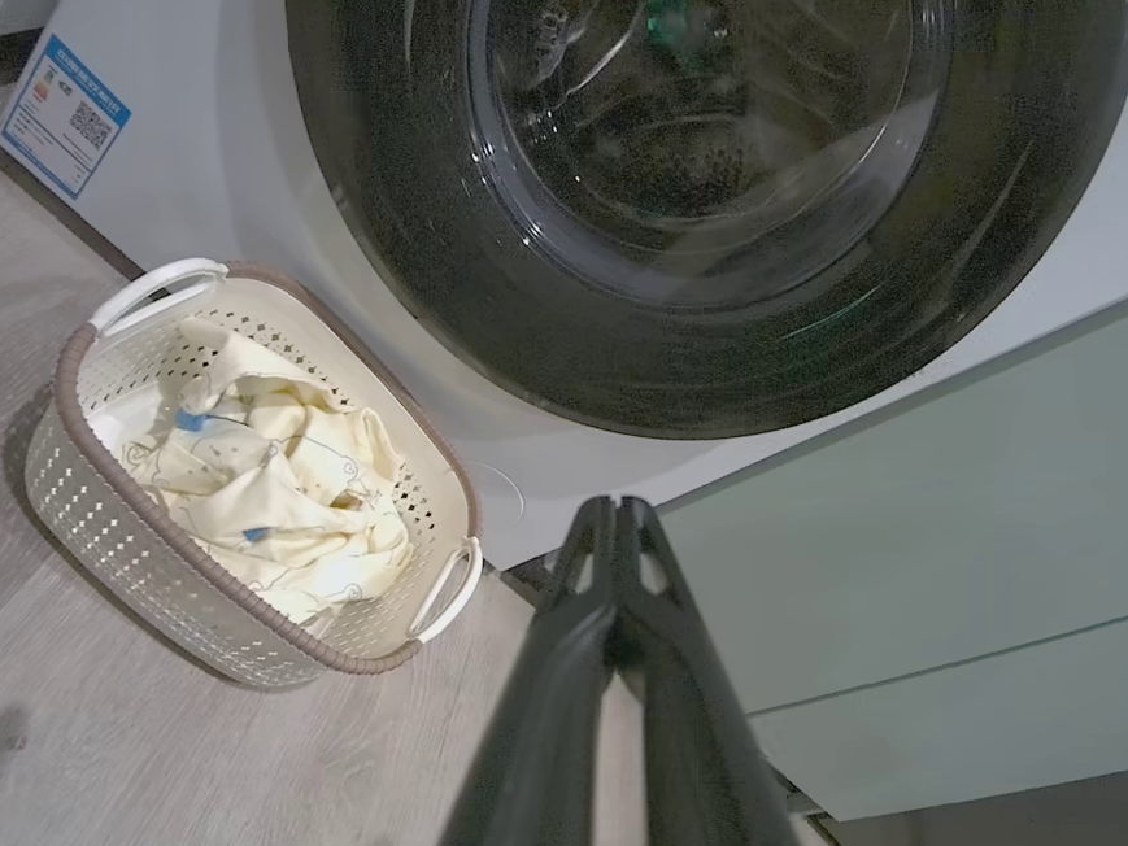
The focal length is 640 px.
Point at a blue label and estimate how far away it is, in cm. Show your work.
Location: (64, 112)
Endpoints: (19, 83), (107, 155)
Apparent size = √((107 - 19)² + (155 - 83)²) = 114 px
Actual size ≈ 7.6 cm
Distance = focal length · actual size / apparent size = 640 · 7.6 / 114 = 42.7 cm
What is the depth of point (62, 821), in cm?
35.9
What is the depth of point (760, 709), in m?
0.864
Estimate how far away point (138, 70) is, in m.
0.417
